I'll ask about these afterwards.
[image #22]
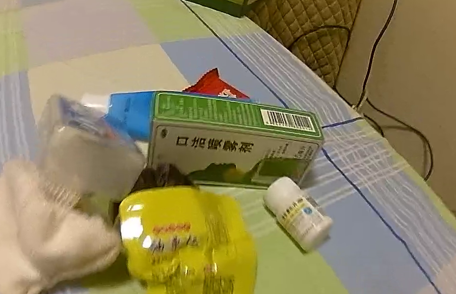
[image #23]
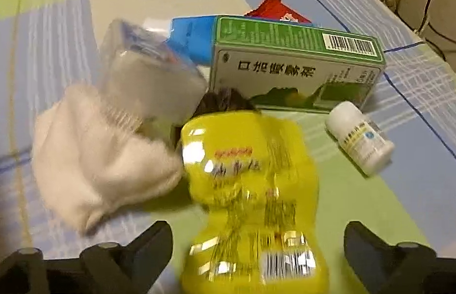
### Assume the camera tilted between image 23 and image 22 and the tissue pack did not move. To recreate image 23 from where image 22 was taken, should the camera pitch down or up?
down

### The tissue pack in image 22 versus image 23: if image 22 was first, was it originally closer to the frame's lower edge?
yes

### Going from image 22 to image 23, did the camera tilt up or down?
down

